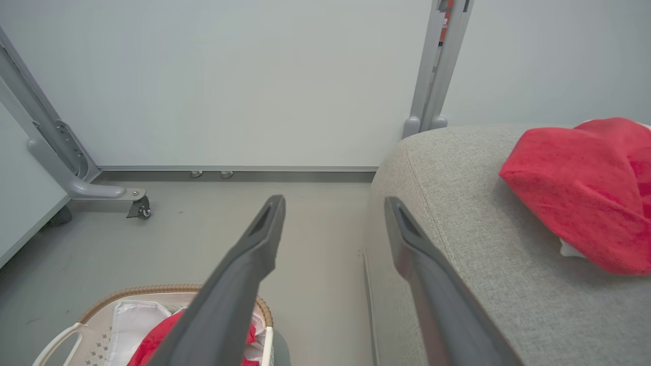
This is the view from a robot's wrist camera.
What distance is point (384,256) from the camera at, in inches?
12.6
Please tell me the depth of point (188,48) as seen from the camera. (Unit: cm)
54.1
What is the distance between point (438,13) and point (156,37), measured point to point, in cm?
59.6
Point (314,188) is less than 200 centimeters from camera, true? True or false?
true
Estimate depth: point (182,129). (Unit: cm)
67.5
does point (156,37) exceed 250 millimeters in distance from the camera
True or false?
true
